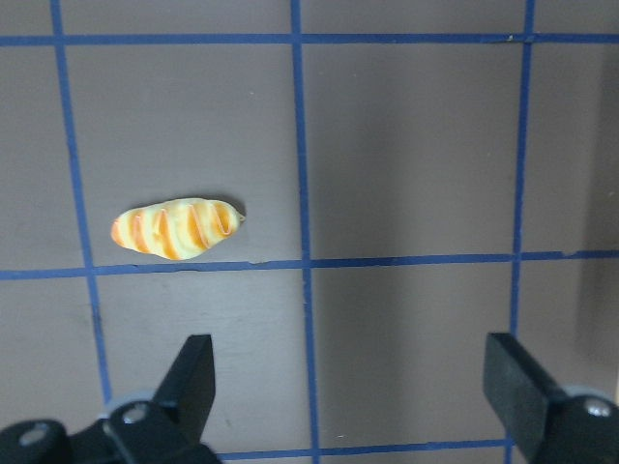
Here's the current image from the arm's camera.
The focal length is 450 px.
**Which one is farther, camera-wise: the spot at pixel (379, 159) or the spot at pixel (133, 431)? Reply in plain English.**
In this photo, of the spot at pixel (379, 159) and the spot at pixel (133, 431), the more distant one is the spot at pixel (379, 159).

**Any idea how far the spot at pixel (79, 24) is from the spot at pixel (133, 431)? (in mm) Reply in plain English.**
The straight-line distance between the spot at pixel (79, 24) and the spot at pixel (133, 431) is 480 mm.

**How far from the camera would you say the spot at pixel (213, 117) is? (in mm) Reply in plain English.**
From where the picture was taken, the spot at pixel (213, 117) is about 473 mm away.

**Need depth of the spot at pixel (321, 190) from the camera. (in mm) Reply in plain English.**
In camera coordinates, the spot at pixel (321, 190) has a depth of 493 mm.

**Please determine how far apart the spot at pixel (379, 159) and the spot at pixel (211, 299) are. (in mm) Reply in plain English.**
The distance separating the spot at pixel (379, 159) and the spot at pixel (211, 299) is roughly 244 mm.

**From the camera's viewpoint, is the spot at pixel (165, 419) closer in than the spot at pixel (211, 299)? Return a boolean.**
True

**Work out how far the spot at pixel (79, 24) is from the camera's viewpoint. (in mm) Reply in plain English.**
The spot at pixel (79, 24) lies at roughly 451 mm from the camera.

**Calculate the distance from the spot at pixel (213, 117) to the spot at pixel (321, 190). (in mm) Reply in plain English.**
The direct distance between the spot at pixel (213, 117) and the spot at pixel (321, 190) works out to 137 mm.

